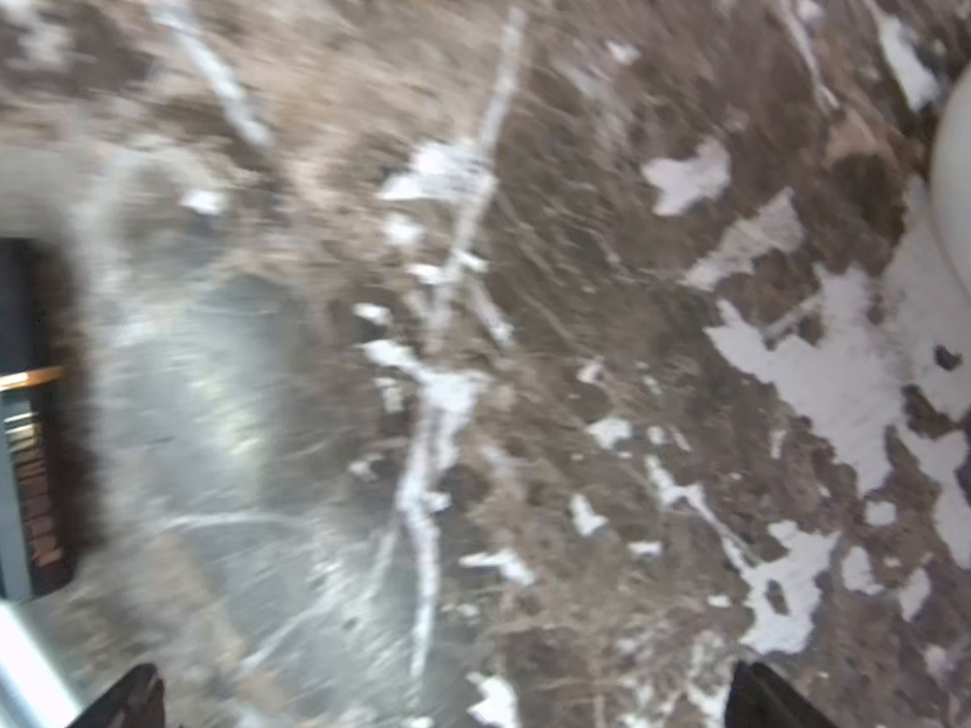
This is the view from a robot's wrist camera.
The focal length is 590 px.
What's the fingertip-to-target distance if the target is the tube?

4.7 in.

